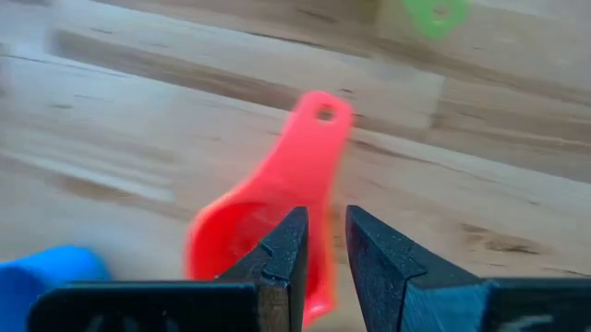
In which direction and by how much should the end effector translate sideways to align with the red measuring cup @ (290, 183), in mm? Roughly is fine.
Left 16 mm.
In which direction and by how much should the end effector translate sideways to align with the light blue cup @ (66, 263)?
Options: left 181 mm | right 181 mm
left 181 mm
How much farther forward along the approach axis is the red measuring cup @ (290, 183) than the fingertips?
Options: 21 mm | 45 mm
45 mm
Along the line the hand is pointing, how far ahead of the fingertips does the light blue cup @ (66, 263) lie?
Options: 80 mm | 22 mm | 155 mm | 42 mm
80 mm
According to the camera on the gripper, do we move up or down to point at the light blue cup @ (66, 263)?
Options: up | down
down
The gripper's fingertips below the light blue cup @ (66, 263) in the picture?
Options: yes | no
no
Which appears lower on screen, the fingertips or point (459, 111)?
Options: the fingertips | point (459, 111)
the fingertips
